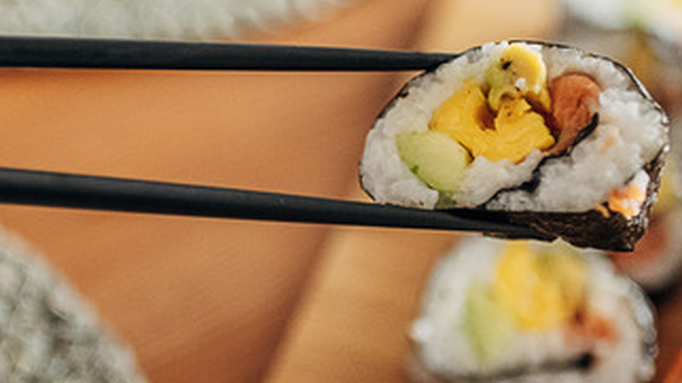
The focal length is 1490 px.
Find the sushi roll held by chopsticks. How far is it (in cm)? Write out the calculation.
Position in the image: (524, 142)
Endpoints: (371, 130), (663, 155)
Span in pixels = √((663 - 371)² + (155 - 130)²) = 293 px
Real span ≈ 4.1 cm
Depth = focal length × real span / span in pixels = 1490 × 4.1 / 293 = 20.8 cm
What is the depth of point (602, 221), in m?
0.198
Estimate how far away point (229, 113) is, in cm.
31.4
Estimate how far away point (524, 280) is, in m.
0.274
